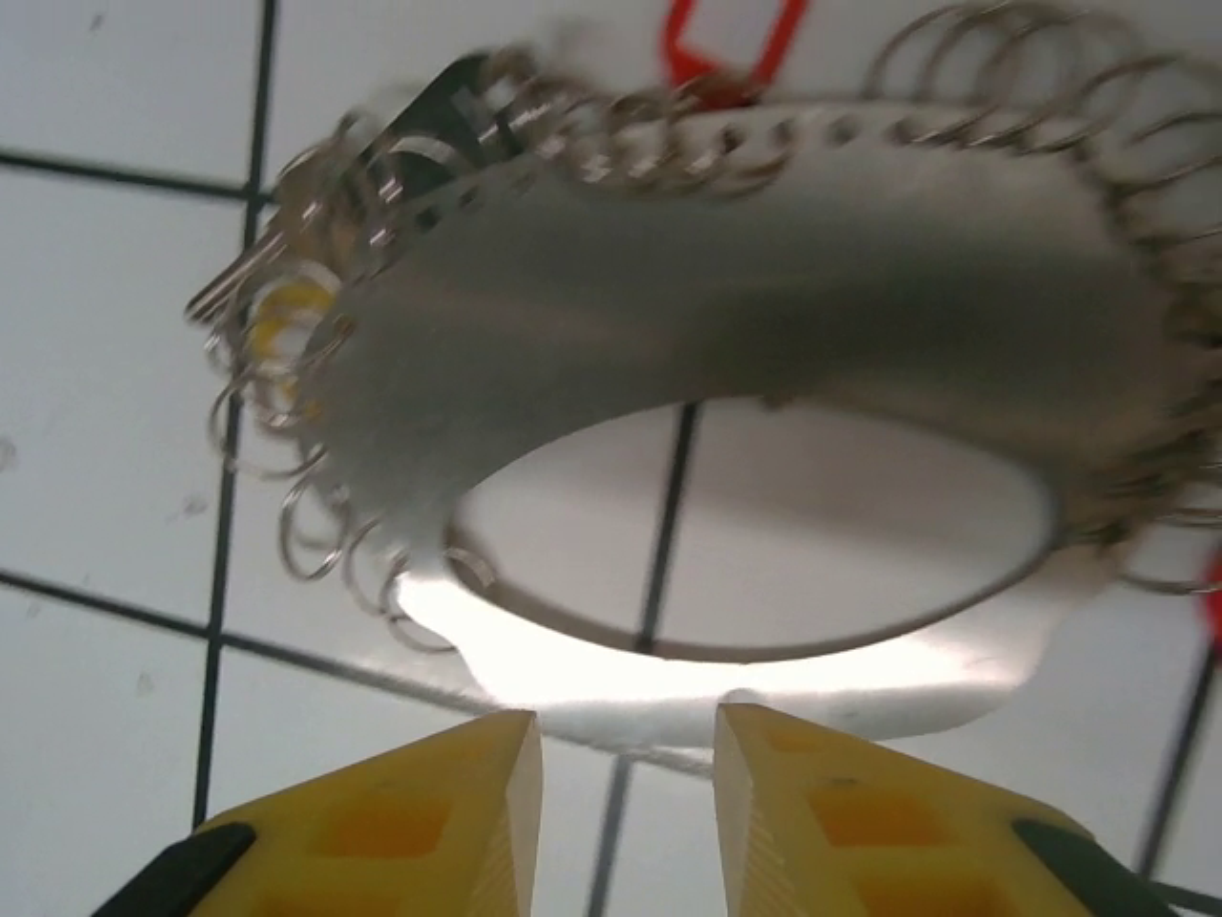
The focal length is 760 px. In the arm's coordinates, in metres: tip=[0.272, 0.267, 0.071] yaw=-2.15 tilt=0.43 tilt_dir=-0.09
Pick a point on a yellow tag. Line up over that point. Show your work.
Yellow tag: at (285, 316)
Going straight down, the gripper lands at: (688, 613)
Error right in the picture ≈ -0.082 m
Error up in the picture ≈ 0.062 m
Picture right, in the arm's axes = (cos(yaw), sin(yaw)) = (cos(-2.15), sin(-2.15)) = (-0.547, -0.837)
Picture up, in the arm's axes = (-sin(yaw), cos(yaw)) = (0.837, -0.547)
Move = error right × picture right + error up × picture up = -0.082 × (-0.547, -0.837) + 0.062 × (0.837, -0.547) = (0.097, 0.035) m
Goal = tip + move = (0.272, 0.267) + (0.097, 0.035) = (0.369, 0.302) m
Distance to move = √(0.097² + 0.035²) = 0.103 m
Lined up to begin with (within 0.02 m)? 0.103 ≥ 0.02, so no
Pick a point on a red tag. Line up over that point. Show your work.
Red tag: at (726, 35)
Going straight down, the gripper lands at: (688, 613)
Error right in the picture ≈ 0.010 m
Error up in the picture ≈ 0.108 m
Picture right, in the arm's axes = (cos(yaw), sin(yaw)) = (cos(-2.15), sin(-2.15)) = (-0.547, -0.837)
Picture up, in the arm's axes = (-sin(yaw), cos(yaw)) = (0.837, -0.547)
Move = error right × picture right + error up × picture up = 0.010 × (-0.547, -0.837) + 0.108 × (0.837, -0.547) = (0.085, -0.067) m
Goal = tip + move = (0.272, 0.267) + (0.085, -0.067) = (0.357, 0.200) m
Distance to move = √(0.085² + (-0.067)²) = 0.108 m
Lined up to begin with (within 0.02 m)? 0.108 ≥ 0.02, so no
